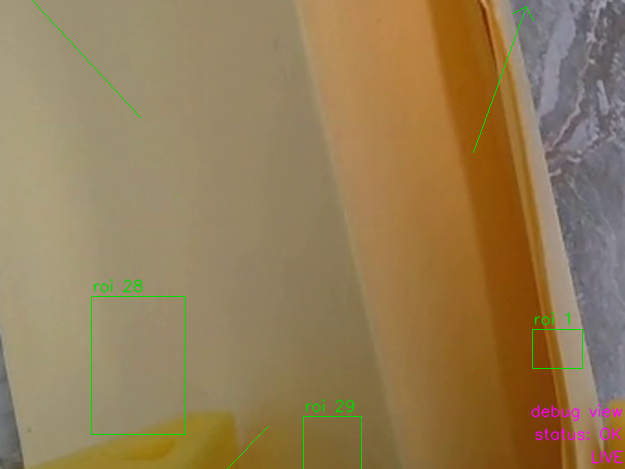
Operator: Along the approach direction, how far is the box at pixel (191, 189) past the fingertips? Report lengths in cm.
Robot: 1.7 centimeters
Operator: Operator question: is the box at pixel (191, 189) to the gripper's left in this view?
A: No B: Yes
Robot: B
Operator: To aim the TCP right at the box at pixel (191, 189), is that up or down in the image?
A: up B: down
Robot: A
